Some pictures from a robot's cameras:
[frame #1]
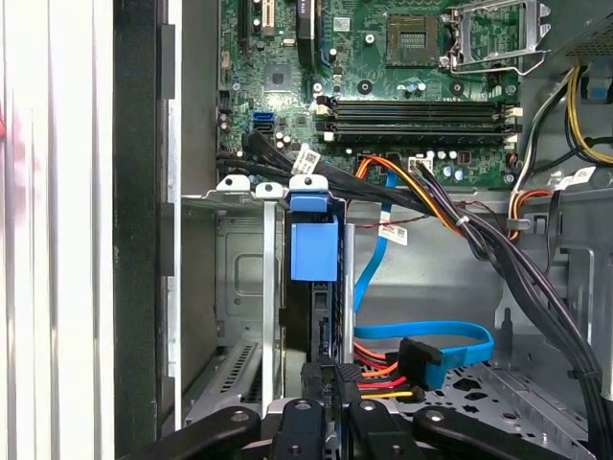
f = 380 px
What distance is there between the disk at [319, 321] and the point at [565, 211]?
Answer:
0.187 m
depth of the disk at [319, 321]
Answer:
0.181 m
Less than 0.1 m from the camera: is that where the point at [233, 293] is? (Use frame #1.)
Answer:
no
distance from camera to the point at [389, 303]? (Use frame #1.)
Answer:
0.334 m
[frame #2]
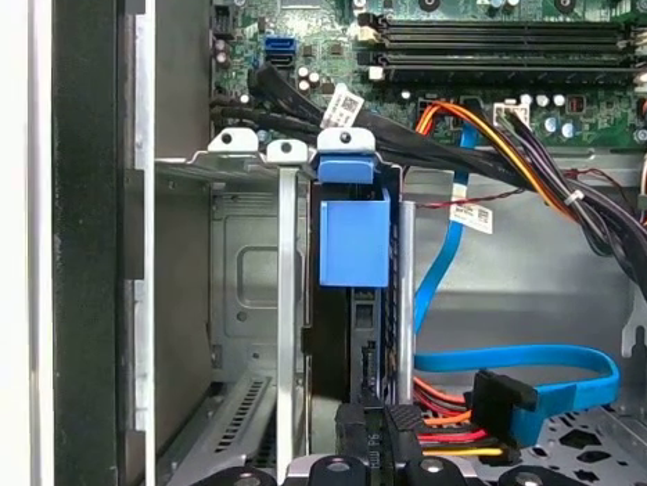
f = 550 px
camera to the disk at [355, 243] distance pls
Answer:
0.168 m
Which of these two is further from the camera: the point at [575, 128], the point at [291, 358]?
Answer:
the point at [575, 128]
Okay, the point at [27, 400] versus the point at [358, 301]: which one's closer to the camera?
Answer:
the point at [358, 301]
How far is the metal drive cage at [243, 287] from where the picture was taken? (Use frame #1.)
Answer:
0.330 m
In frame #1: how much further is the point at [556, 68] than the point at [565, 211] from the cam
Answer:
0.052 m
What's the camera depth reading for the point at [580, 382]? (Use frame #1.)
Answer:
0.200 m
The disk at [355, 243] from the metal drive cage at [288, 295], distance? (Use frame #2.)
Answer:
0.027 m
